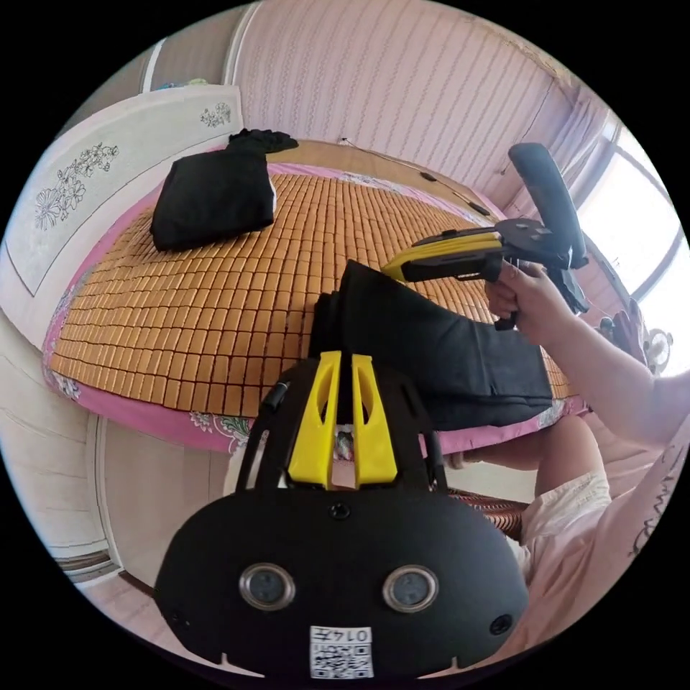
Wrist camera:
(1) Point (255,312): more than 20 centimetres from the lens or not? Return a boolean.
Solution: true
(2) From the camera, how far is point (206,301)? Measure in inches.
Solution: roughly 10.1 inches
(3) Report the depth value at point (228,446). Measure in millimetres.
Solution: roughly 202 millimetres
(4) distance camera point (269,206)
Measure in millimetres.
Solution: roughly 284 millimetres
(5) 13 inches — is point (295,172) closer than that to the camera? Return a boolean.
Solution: false
